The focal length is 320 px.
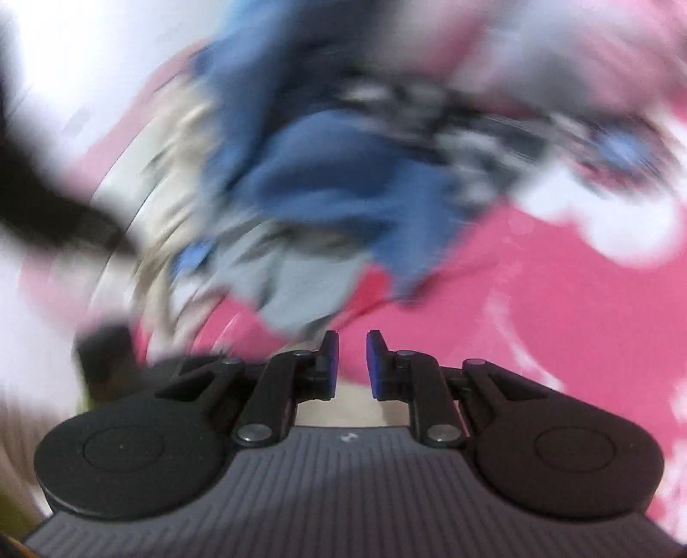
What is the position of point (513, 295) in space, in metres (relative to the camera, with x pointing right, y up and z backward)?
(0.131, -0.013, -0.233)

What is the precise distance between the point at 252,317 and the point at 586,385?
445 mm

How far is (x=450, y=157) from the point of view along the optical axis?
0.34 m

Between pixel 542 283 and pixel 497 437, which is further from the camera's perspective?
pixel 542 283

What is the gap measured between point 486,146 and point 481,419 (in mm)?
323

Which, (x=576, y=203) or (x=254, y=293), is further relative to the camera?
(x=254, y=293)

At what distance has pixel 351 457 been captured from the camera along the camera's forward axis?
5.1 centimetres

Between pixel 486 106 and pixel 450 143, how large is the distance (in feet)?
0.22

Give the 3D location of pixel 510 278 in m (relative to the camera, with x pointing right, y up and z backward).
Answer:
(0.133, 0.000, -0.243)

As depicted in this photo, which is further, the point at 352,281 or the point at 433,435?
the point at 352,281

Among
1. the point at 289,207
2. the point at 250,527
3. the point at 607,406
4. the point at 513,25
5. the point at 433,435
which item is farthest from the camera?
the point at 289,207

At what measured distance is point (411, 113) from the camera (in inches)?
11.75

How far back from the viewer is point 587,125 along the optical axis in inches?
7.89

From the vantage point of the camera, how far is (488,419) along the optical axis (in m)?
0.06

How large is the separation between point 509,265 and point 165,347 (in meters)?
0.68

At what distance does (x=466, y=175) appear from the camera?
31.4cm

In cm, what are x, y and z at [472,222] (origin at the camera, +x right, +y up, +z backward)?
(11.9, 5.4, -29.2)

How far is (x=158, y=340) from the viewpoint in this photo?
2.055 feet

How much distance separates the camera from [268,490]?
0.04 meters

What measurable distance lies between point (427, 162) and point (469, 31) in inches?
6.39

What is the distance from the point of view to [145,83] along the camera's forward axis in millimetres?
1032

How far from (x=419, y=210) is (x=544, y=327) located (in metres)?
0.18

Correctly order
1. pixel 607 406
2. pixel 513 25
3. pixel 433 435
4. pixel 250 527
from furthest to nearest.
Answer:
pixel 513 25 → pixel 607 406 → pixel 433 435 → pixel 250 527
